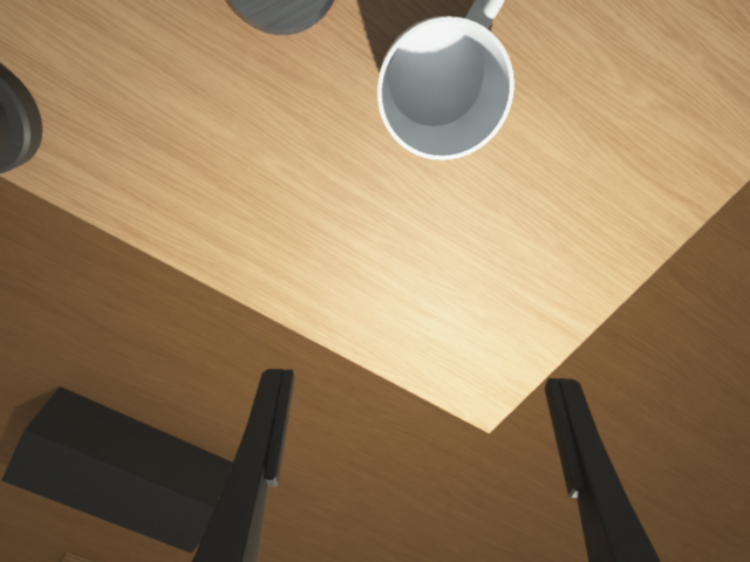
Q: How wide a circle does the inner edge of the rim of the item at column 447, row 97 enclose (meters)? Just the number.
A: 0.082
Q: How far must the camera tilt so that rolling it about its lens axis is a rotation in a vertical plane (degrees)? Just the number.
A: 62
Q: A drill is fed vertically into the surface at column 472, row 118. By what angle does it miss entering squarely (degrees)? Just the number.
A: 83
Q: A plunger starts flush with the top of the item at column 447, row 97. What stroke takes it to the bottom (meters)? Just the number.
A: 0.069
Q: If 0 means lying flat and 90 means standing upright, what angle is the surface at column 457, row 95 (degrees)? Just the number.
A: 0
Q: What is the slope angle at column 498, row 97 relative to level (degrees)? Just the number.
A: 88
